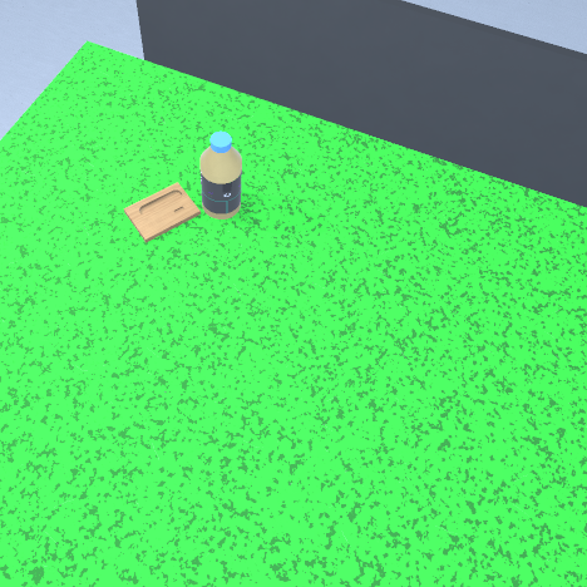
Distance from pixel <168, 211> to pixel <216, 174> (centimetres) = 12.7 cm
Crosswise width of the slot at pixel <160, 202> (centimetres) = 2.2 cm
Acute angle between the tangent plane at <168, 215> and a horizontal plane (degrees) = 1 deg
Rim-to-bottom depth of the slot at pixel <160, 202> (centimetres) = 0.6 cm
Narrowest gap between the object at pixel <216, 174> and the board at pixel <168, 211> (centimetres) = 0.8 cm
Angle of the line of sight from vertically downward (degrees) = 29 deg
